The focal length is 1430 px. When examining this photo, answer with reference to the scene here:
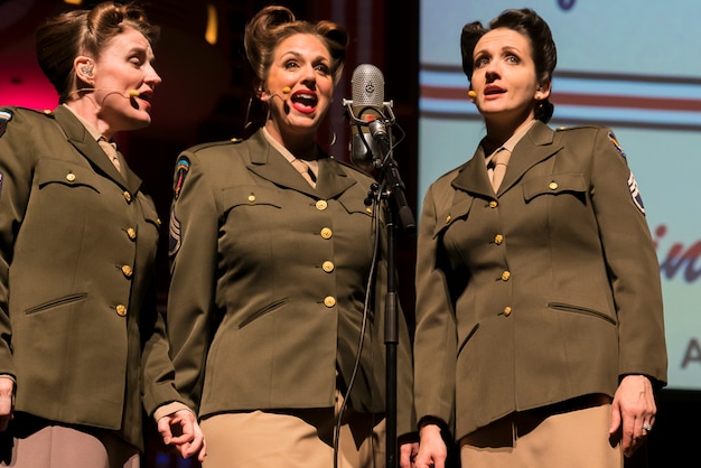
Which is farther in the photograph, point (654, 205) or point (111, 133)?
point (654, 205)

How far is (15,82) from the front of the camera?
7.94 metres

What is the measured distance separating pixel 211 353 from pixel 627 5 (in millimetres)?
4180

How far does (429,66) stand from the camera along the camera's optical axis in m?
6.41

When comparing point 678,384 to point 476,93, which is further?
point 678,384

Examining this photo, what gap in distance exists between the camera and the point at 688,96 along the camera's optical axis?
646 cm

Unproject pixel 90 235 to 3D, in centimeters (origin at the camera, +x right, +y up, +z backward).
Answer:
(-49, 0, -271)

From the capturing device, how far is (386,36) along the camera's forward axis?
7221 millimetres

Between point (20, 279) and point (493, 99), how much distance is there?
100 cm

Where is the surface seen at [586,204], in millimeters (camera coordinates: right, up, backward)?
(452, 57, -2744)

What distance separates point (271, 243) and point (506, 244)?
0.47 m

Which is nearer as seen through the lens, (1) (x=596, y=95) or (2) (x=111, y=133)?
(2) (x=111, y=133)

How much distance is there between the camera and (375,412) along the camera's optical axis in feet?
9.38

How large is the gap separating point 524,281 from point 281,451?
0.56 metres

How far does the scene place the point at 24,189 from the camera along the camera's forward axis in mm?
2714

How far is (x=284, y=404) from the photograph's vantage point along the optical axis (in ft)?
8.98

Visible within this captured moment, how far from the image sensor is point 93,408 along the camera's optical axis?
2.59m

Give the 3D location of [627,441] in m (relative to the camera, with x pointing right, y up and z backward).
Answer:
(0.49, -0.37, -2.51)

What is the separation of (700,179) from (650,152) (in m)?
0.26

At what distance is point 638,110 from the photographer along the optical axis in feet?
21.2

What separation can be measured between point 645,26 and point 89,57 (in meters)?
4.06
